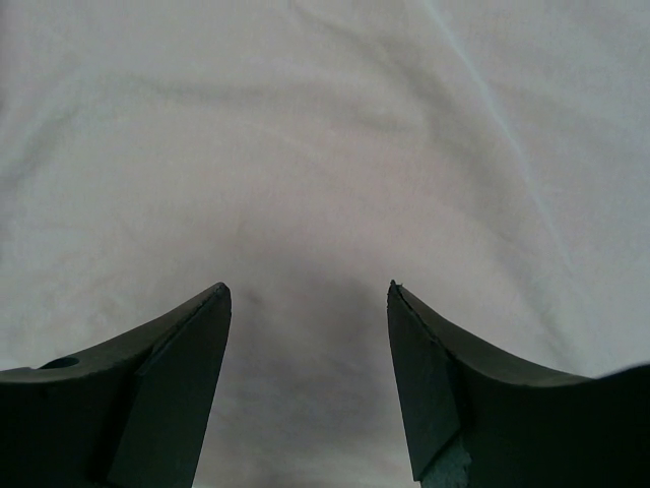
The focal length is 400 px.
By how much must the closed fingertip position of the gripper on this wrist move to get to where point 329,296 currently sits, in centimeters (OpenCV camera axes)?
(0.8, 0.5, 3.8)

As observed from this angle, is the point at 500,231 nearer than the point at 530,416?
No

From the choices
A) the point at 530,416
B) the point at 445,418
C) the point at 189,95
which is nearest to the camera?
the point at 530,416

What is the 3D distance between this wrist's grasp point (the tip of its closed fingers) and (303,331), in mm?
45

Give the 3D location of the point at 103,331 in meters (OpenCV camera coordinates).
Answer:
(-0.106, 0.039, 0.188)

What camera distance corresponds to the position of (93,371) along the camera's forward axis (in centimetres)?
6.8

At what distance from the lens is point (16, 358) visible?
0.190 meters

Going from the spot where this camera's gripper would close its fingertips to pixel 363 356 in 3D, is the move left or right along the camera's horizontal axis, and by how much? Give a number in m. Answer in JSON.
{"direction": "right", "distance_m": 0.024}

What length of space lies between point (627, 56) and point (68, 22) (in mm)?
256

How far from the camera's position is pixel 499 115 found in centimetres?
18.2

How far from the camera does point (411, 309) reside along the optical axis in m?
0.116

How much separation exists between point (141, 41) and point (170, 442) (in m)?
0.172

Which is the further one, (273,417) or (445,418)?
(273,417)

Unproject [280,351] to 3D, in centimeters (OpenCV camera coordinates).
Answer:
(-2.1, 4.8, 18.9)

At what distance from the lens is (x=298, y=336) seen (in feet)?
0.619

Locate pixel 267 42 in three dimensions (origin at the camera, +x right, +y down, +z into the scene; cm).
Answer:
(-2.6, -9.5, 18.0)

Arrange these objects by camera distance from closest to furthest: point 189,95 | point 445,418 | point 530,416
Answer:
point 530,416 < point 445,418 < point 189,95

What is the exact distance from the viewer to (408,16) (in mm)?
179

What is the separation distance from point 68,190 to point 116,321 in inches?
2.57

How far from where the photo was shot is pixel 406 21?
0.588 ft

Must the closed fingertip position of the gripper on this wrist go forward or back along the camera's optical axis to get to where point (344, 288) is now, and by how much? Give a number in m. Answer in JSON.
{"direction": "forward", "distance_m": 0.038}

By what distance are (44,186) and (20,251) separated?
3.3 cm

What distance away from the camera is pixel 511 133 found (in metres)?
0.183

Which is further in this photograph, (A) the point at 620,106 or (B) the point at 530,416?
(A) the point at 620,106

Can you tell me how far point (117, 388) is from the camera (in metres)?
0.069

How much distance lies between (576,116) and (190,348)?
19.2 centimetres

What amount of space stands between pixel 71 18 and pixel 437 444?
223 mm
